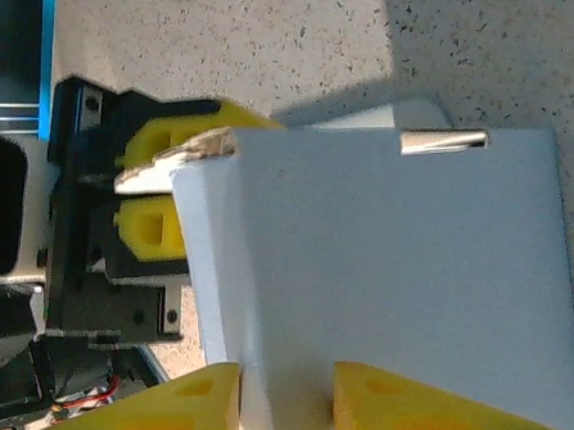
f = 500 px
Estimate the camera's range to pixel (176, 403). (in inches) Roughly 2.9 in.
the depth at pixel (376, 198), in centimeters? It's 11.2 cm away.
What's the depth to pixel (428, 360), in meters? Pixel (428, 360) sits about 0.120 m away.
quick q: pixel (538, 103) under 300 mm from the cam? Yes.
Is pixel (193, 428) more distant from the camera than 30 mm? Yes.
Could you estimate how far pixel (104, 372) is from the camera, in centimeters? Roughly 47.1 cm.
